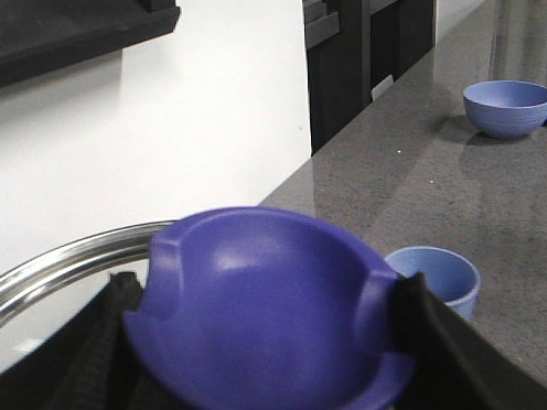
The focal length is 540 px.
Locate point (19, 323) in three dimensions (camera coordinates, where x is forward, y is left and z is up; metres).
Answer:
(0.248, 0.113, -0.052)

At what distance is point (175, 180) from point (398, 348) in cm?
54.4

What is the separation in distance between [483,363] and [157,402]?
83 millimetres

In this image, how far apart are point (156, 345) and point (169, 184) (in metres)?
0.54

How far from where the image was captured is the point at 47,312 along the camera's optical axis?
0.09 meters

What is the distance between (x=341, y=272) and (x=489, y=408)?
0.144 feet

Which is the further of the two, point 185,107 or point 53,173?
point 185,107

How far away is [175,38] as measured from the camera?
0.58 metres

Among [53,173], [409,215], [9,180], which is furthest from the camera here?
[409,215]

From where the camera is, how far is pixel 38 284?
25.1 centimetres

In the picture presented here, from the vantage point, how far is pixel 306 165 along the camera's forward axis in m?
0.92

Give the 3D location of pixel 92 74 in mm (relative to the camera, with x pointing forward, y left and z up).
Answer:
(495, 168, 121)

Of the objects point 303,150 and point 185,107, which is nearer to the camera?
point 185,107

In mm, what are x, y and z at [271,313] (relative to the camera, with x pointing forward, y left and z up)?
(118, 0, -23)

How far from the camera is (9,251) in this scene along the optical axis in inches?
18.06

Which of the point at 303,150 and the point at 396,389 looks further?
the point at 303,150

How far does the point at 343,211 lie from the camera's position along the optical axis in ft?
2.54

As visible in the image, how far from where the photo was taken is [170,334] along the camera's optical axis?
10.6cm

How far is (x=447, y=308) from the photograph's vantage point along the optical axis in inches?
4.28

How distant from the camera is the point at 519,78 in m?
1.23

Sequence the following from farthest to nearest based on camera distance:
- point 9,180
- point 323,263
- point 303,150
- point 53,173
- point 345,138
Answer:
point 345,138 → point 303,150 → point 53,173 → point 9,180 → point 323,263

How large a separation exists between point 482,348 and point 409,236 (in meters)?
0.63

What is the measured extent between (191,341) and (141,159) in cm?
49.0
